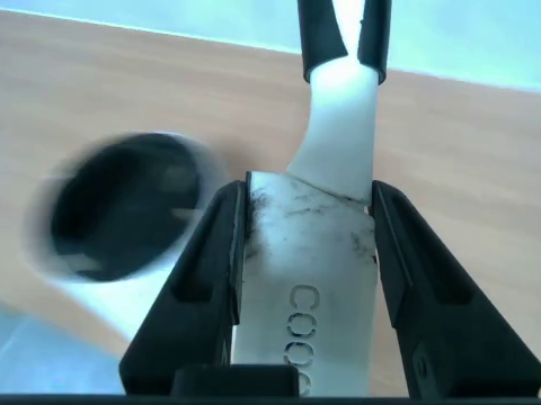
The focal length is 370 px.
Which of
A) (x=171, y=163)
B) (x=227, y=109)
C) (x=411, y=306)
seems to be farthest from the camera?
(x=227, y=109)

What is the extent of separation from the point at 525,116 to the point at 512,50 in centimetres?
10.9

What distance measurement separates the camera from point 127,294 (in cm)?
26.9

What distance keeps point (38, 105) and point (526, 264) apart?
89.6cm

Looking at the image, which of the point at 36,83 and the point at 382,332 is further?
the point at 36,83

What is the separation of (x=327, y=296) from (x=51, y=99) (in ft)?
2.744

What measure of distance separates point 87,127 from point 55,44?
1.244 feet

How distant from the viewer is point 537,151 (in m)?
0.542

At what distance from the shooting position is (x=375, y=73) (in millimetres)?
141

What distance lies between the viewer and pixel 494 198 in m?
0.500

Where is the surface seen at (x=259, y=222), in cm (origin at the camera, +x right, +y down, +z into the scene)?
(-0.4, 0.7, 12.7)

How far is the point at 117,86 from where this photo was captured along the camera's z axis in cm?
76.8

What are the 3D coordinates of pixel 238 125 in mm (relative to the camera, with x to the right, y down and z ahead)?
(-56, -136, 648)

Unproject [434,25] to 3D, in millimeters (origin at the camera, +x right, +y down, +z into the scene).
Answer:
(266, -289, 585)

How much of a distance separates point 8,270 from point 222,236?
1.813 feet

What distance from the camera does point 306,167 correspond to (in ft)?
0.437

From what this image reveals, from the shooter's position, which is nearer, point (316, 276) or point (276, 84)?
point (316, 276)

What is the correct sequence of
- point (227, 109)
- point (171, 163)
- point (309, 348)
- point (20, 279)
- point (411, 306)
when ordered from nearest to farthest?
point (411, 306)
point (309, 348)
point (171, 163)
point (20, 279)
point (227, 109)

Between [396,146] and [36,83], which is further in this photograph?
[36,83]

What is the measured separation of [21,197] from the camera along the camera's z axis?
0.605 metres

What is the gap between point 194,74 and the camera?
0.762m

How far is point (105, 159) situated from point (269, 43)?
0.535 meters

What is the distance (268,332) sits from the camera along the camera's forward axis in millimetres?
119
